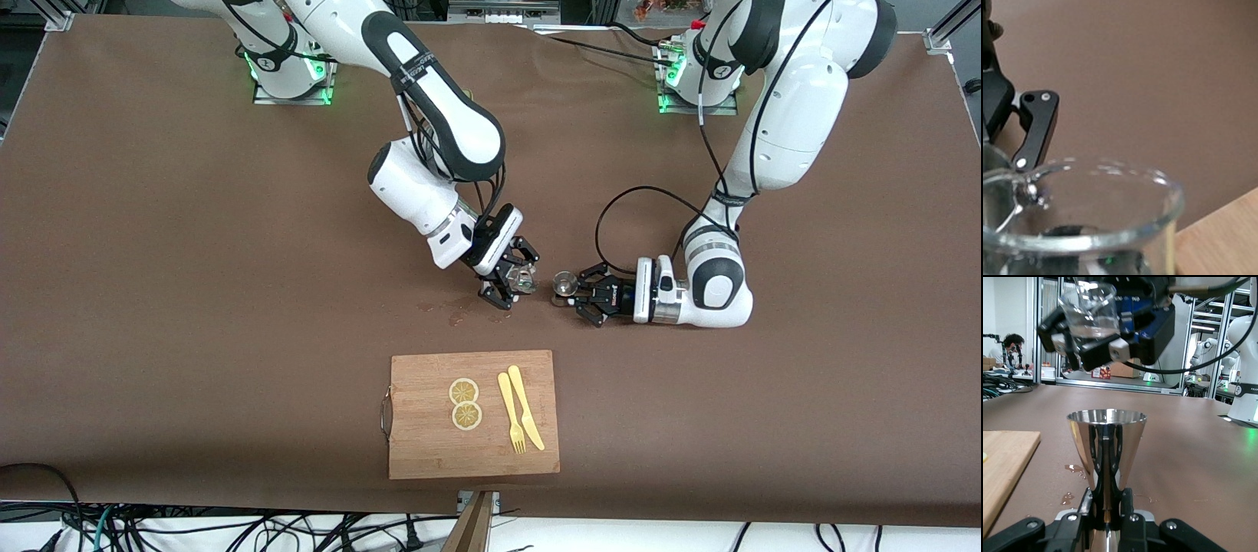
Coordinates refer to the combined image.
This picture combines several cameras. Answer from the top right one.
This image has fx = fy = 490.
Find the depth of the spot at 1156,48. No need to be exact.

approx. 19 inches

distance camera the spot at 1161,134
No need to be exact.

approx. 16 inches

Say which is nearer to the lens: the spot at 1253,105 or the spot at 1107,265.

the spot at 1107,265

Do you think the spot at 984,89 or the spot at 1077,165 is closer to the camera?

the spot at 1077,165

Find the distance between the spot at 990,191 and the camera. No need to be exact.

approx. 6 inches

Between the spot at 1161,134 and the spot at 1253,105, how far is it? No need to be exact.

approx. 4 inches

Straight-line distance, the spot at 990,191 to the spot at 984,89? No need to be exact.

approx. 4 inches

